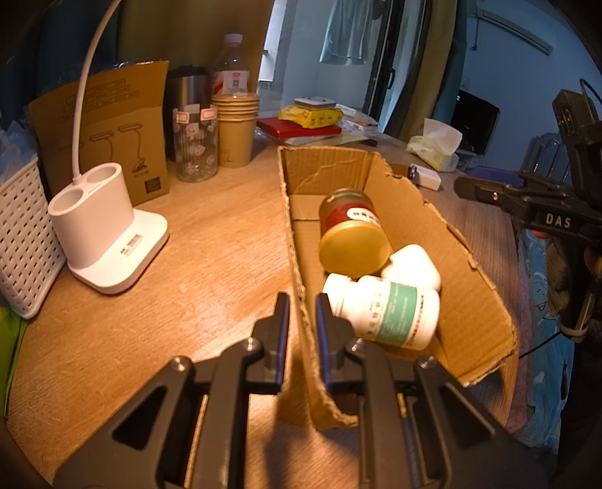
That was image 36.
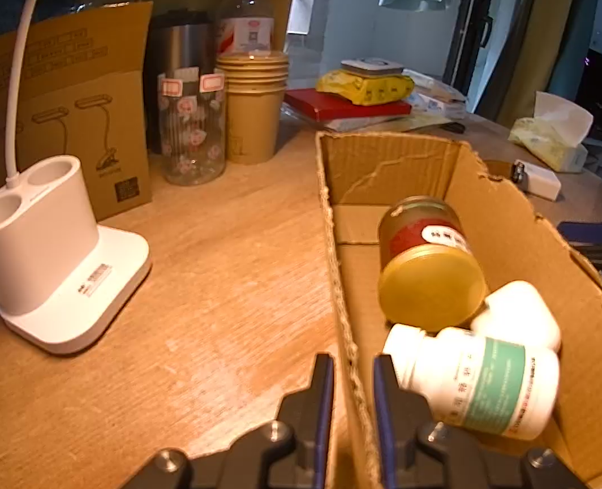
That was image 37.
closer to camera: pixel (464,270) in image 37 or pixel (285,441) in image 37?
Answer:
That would be pixel (285,441) in image 37.
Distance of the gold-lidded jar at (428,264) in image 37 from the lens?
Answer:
It's 15 cm away.
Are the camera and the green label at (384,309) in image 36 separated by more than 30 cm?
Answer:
no
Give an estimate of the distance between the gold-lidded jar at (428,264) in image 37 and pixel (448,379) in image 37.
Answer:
approx 6 cm
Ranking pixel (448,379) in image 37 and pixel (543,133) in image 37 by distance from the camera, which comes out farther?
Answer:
Pixel (543,133) in image 37 is deeper.
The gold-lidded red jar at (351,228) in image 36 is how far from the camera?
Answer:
Depth: 16 cm.
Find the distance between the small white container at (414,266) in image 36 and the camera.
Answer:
Looks like 16 cm.
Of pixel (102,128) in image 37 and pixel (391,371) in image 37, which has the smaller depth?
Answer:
That's pixel (391,371) in image 37.
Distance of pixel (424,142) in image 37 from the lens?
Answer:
Close to 26 cm.
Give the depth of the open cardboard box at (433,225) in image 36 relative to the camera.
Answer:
The open cardboard box at (433,225) in image 36 sits about 17 cm away.
